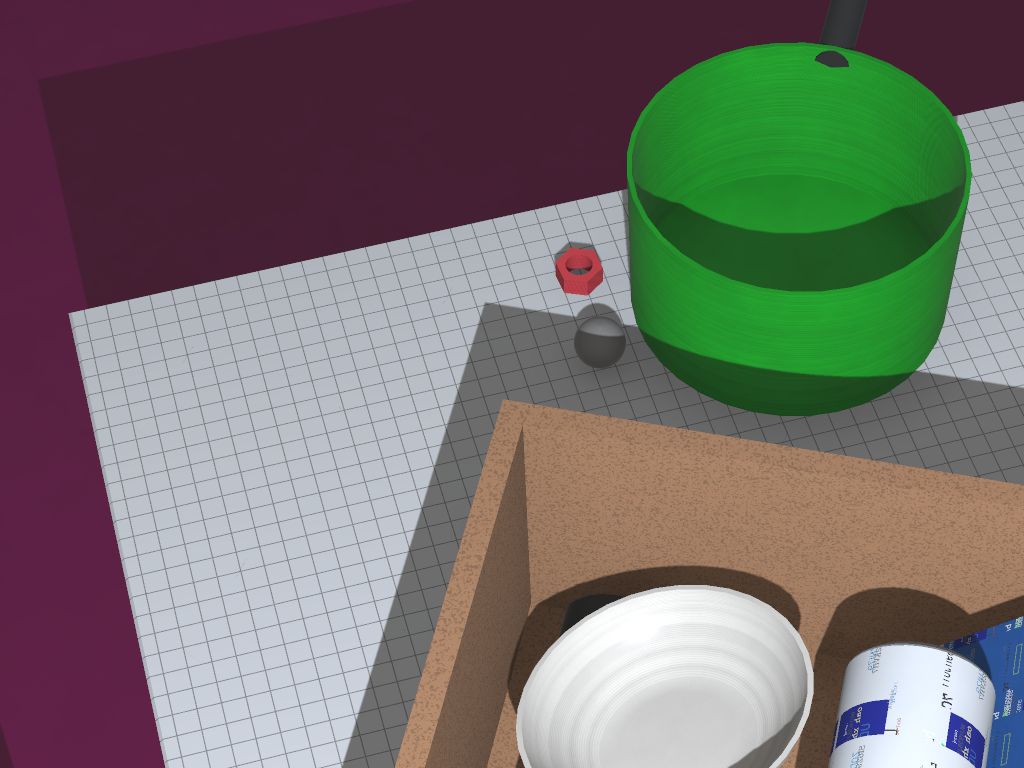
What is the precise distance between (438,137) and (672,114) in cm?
140.0

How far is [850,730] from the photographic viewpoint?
1.24 m

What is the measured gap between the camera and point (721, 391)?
5.073 feet

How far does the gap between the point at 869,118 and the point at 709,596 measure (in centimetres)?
38.7

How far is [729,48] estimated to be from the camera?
9.953ft

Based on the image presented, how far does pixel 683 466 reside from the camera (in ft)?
4.38

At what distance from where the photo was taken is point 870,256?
1.62 metres

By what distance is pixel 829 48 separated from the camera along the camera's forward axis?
5.161ft

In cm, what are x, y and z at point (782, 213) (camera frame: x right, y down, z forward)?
(17.0, -10.7, 164.1)

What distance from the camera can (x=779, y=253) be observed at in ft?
5.32

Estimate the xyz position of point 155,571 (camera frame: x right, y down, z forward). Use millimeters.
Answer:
(-204, 107, 1493)

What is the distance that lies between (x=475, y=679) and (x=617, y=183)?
1639 millimetres

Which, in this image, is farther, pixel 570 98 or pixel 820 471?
pixel 570 98

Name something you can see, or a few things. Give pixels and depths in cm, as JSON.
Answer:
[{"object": "ball", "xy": [599, 342], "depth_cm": 155.0}]

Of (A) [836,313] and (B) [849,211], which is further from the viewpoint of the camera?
(B) [849,211]

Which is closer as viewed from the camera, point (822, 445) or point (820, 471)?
point (820, 471)

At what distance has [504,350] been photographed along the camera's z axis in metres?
1.58

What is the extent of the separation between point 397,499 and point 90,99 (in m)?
1.60
